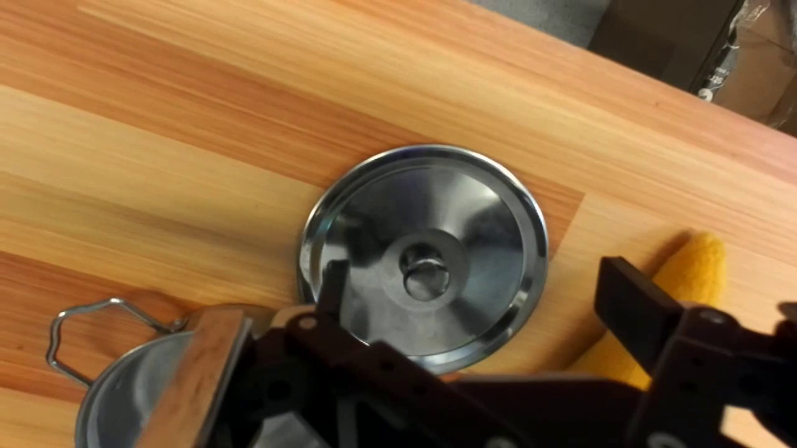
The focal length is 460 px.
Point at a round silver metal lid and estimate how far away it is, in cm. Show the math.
Location: (445, 224)
Edge pixels: (319, 199), (538, 301)
Size in pixels = √((538 − 319)² + (301 − 199)²) = 242 px
True size ≈ 9.8 cm
Distance = focal length × true size ÷ size in pixels = 460 × 9.8 ÷ 242 = 18.6 cm
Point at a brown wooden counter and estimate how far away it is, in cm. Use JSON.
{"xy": [155, 142], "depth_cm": 15.9}
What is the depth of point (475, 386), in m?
0.090
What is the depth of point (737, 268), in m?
0.191
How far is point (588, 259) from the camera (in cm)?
18.5
